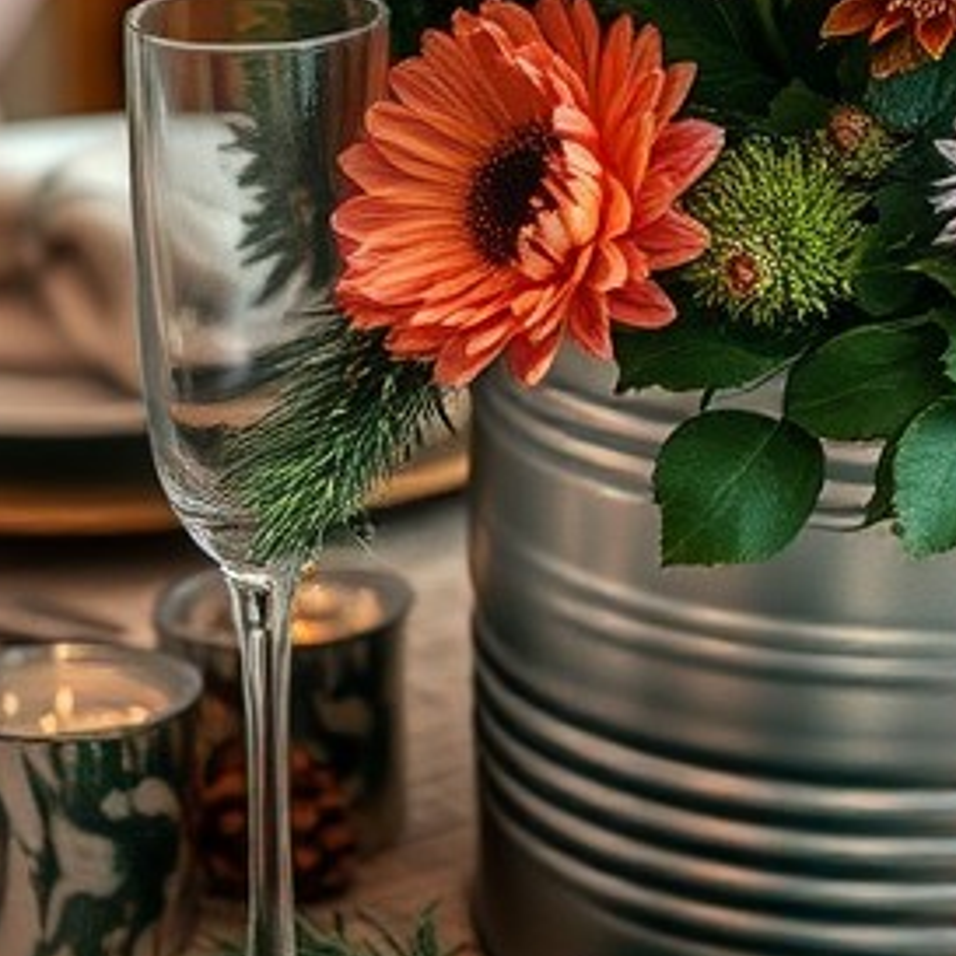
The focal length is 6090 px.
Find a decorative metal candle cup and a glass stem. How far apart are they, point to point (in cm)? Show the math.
Decorative metal candle cup: at (316, 681), depth ≈ 120.1 cm
Glass stem: at (267, 824), depth ≈ 110.3 cm
Offset across the image ≈ 1.3 cm
Depth offset = 120.1 - 110.3 = 9.8 cm
Total distance = √(offset across the image² + depth offset²) = √(1.3² + 9.8²) = 9.9 cm
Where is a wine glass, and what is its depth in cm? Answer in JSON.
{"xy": [211, 425], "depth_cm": 106.0}
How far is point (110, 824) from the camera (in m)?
1.156
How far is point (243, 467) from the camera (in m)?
1.063
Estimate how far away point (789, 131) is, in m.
1.060
